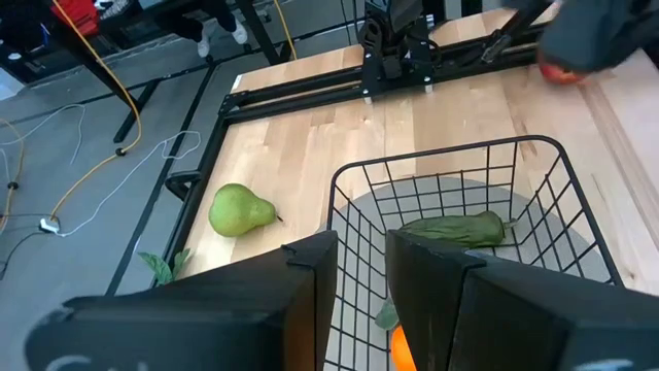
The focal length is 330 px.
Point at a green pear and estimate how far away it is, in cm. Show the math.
Position in the image: (241, 211)
Edge pixels: (209, 219), (260, 199)
Span in the image = √((260 - 209)² + (219 - 199)²) = 55 px
Real span ≈ 8.3 cm
Depth = focal length · real span / span in the image = 330 · 8.3 / 55 = 49.8 cm
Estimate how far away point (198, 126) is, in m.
2.963
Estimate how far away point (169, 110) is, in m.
3.375
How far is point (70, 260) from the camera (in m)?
2.378
